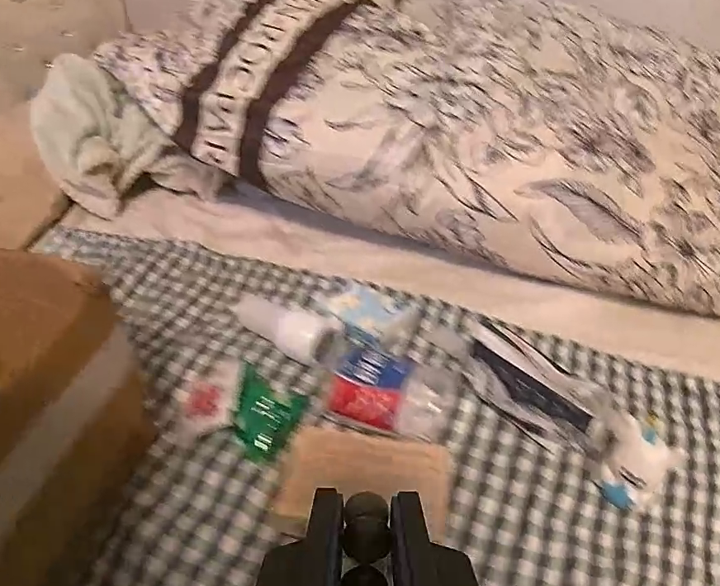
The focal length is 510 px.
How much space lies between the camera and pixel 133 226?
65.3 centimetres

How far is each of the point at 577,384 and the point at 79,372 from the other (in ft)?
1.179

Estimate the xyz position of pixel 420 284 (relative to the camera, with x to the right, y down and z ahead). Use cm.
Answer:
(6.3, -0.9, 53.1)

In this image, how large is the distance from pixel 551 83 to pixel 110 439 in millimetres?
551

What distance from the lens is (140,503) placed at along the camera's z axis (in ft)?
1.026

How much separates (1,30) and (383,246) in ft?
4.316

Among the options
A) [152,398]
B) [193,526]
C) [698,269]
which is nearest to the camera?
[193,526]

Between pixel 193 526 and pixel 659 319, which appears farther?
pixel 659 319

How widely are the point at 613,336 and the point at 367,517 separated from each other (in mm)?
433

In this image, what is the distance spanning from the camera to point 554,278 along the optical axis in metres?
0.503

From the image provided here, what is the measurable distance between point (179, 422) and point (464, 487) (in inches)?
8.90

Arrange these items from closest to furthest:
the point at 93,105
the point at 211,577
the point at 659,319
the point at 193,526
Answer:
the point at 211,577, the point at 193,526, the point at 659,319, the point at 93,105

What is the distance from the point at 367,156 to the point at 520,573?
389 millimetres

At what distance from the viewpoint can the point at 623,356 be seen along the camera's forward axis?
0.442m

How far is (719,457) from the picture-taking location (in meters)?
0.327

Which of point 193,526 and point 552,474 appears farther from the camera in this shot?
point 552,474

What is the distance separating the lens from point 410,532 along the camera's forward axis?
9.4 centimetres

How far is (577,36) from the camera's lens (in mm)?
597

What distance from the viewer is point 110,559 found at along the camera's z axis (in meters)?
0.277

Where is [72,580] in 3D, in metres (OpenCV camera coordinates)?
(-0.194, 0.182, 0.258)

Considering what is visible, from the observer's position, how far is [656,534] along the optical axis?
29.0 cm

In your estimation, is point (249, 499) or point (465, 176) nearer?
point (249, 499)

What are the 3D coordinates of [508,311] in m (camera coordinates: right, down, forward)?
(0.147, 0.016, 0.493)
